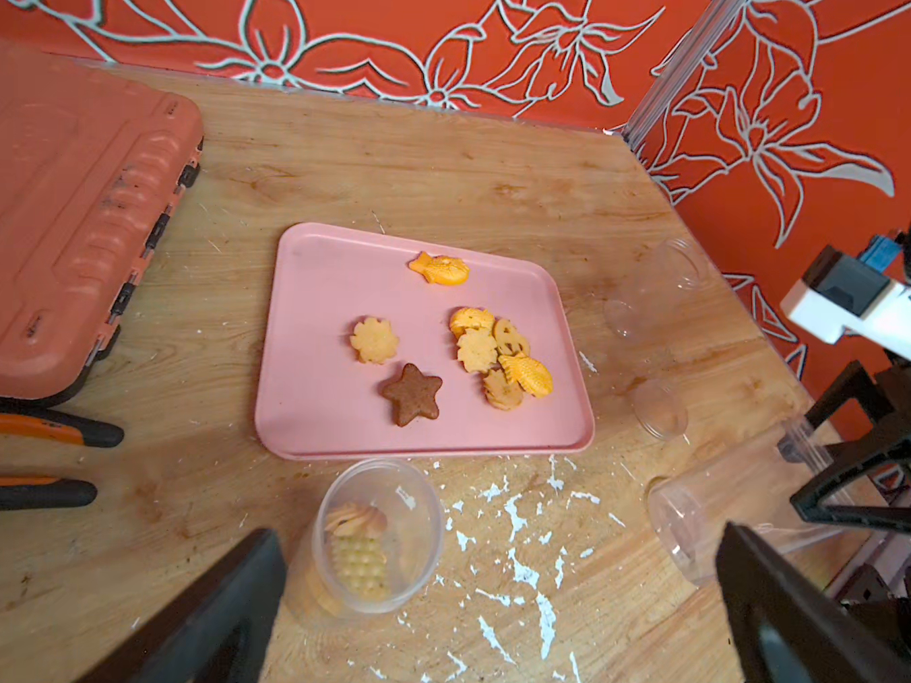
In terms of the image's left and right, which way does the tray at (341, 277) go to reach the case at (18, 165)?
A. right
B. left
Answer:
B.
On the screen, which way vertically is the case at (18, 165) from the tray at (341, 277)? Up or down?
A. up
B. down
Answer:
A.
